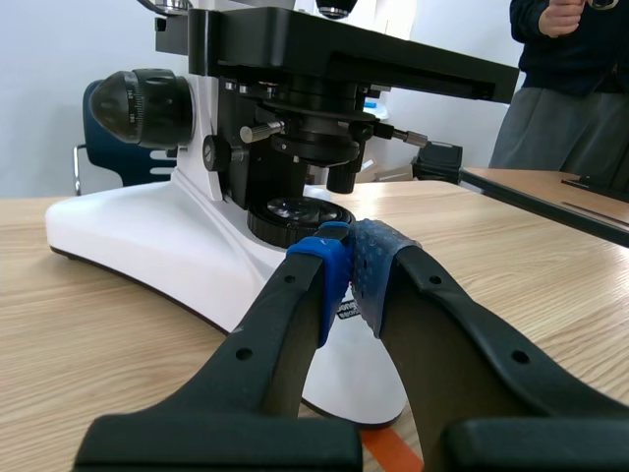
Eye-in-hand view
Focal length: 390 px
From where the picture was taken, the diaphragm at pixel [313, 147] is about 190 mm away.
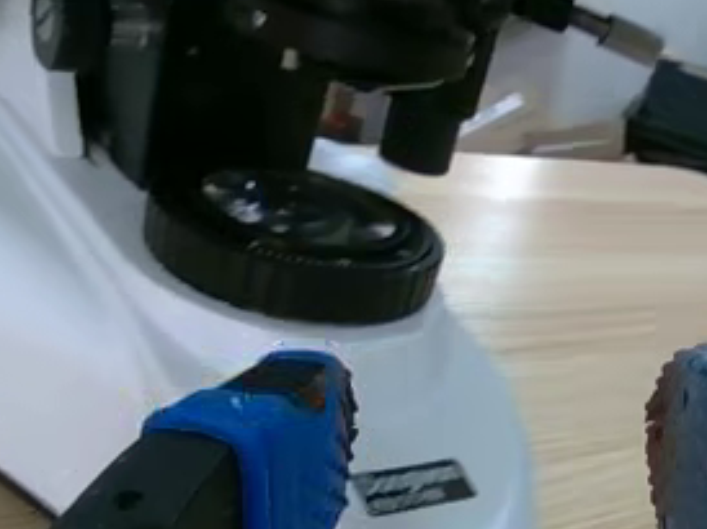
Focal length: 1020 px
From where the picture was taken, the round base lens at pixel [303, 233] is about 206 mm away.
